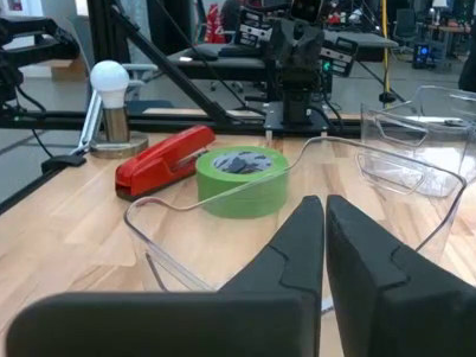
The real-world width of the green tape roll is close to 11.2 cm.
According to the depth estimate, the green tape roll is 50.3 cm from the camera.
